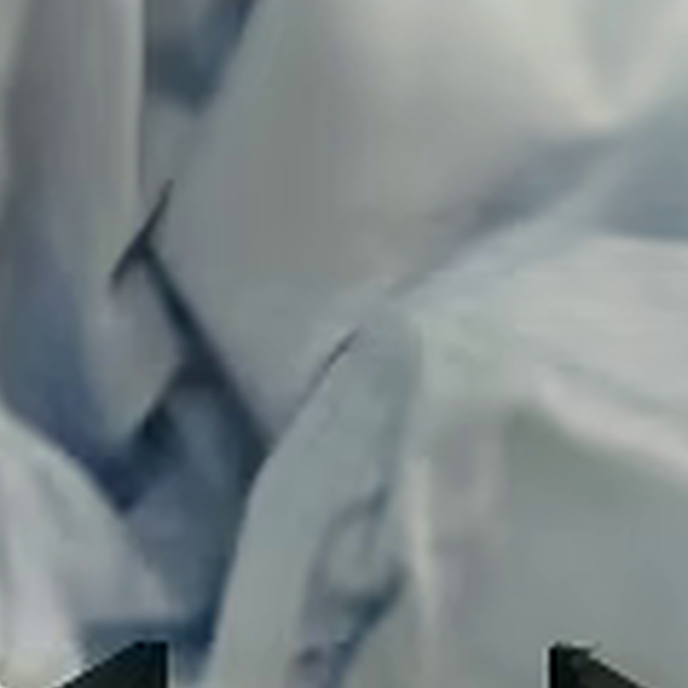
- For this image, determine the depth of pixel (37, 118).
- approx. 0.221 meters
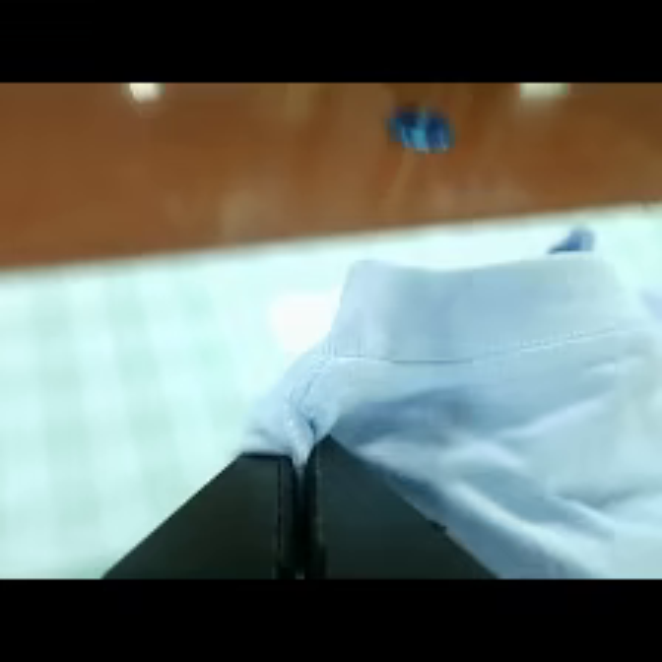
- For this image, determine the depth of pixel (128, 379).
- approx. 0.710 meters
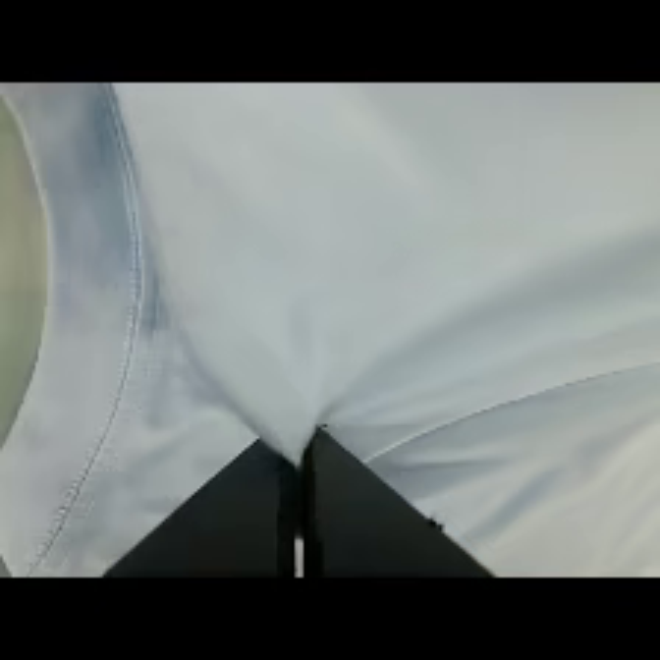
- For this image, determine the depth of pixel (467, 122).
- approx. 0.222 meters
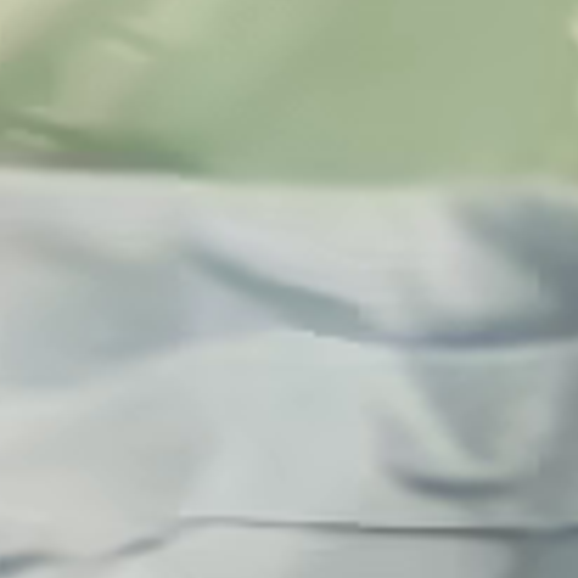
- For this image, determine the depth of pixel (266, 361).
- approx. 0.374 meters
